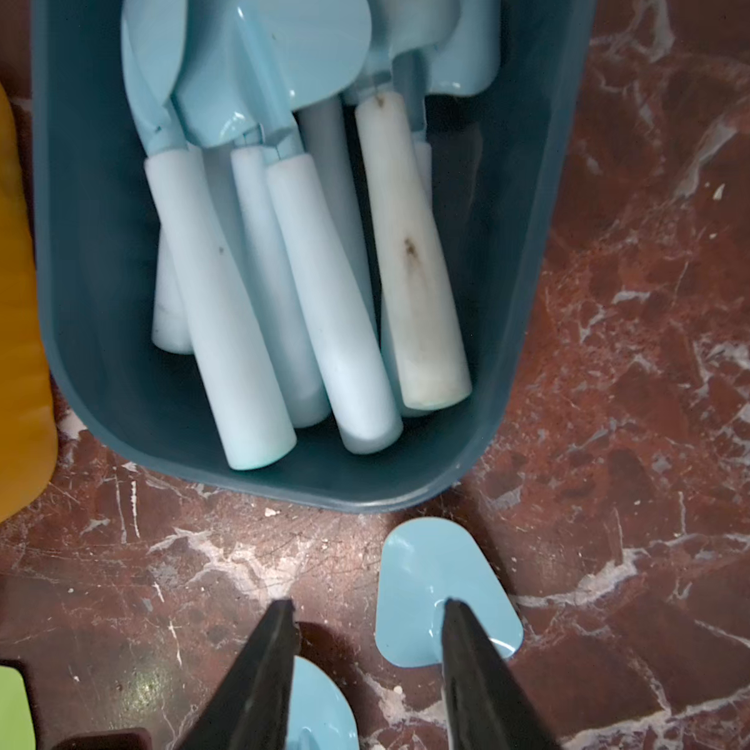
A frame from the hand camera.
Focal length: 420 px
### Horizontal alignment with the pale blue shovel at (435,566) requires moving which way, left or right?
right

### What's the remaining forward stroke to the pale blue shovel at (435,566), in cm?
8.3 centimeters

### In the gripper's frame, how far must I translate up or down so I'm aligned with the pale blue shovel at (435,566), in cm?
down by 8.1 centimeters

